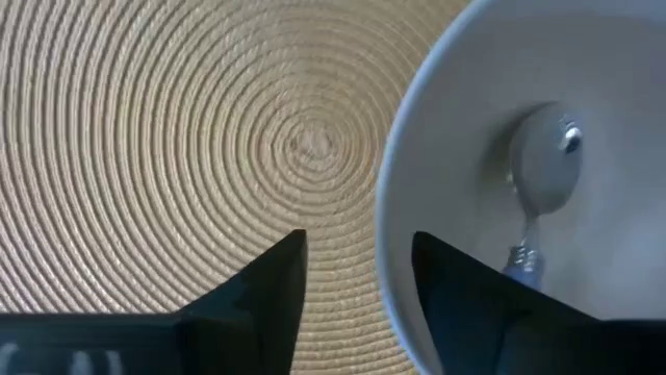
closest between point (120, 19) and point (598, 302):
point (120, 19)
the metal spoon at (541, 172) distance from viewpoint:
6.3 inches
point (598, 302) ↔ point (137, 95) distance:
9.9 inches
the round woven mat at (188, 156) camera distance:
6.3 inches
